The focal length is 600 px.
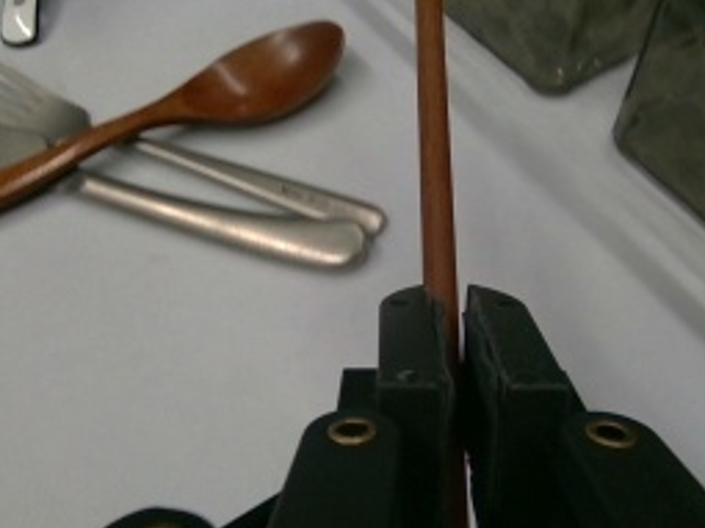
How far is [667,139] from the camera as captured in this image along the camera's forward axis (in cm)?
18.3

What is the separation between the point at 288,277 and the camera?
0.195 m

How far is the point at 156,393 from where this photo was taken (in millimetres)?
178

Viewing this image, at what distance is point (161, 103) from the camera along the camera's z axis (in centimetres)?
22.8

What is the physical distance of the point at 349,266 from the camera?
0.193 metres

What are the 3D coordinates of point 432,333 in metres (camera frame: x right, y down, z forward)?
(0.012, 0.010, 0.085)

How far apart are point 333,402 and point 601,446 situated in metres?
0.111

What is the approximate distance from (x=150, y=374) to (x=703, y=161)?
0.177 m

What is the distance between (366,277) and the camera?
191 millimetres

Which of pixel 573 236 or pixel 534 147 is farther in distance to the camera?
pixel 534 147

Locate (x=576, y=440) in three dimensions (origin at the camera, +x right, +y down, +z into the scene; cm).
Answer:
(2.5, 2.0, 6.6)

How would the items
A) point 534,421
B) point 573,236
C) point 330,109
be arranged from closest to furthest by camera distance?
point 534,421
point 573,236
point 330,109

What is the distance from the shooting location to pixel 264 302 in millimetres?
191

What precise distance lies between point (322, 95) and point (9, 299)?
133 millimetres

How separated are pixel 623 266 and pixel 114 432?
0.159 m

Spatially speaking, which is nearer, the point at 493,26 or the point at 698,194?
the point at 698,194

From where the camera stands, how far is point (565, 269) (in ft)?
0.602

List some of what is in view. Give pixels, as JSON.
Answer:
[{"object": "brown chopstick", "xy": [435, 125]}]
